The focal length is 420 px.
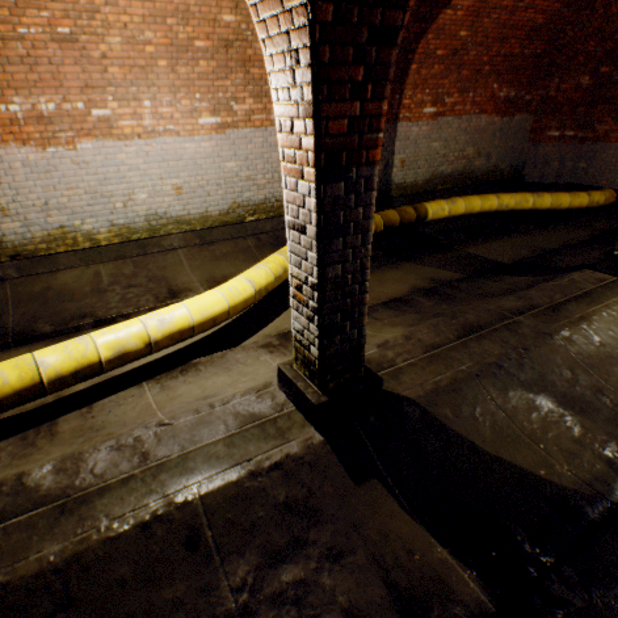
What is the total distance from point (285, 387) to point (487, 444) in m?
1.65

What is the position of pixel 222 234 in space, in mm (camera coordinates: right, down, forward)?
(-1583, -1378, 7509)

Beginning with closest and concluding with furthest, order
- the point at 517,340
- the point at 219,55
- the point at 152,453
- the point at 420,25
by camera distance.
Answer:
the point at 152,453
the point at 517,340
the point at 219,55
the point at 420,25

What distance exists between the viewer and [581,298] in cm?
516

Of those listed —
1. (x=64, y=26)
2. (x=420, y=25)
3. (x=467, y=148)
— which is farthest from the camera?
(x=467, y=148)

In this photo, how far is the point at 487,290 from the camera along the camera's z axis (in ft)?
20.0

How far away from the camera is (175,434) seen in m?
3.18

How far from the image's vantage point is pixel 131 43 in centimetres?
555

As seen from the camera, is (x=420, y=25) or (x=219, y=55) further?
(x=420, y=25)

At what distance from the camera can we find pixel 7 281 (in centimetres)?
594

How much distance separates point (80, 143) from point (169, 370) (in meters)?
3.85

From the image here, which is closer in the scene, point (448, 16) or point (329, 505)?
point (329, 505)

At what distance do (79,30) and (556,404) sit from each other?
22.9 ft

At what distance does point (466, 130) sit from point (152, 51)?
23.8 ft

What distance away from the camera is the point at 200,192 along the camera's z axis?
23.3 ft

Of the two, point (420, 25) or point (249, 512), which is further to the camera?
point (420, 25)

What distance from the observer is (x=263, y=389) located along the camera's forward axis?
366 centimetres

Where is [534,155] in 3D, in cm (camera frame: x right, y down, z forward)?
(594, -408, 1103)

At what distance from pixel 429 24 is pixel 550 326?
6301mm

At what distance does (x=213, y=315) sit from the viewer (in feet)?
15.5

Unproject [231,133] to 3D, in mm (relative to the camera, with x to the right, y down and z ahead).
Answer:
(-1333, -3028, 6967)

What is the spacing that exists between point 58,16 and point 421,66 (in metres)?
6.52

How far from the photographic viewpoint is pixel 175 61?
5975 mm
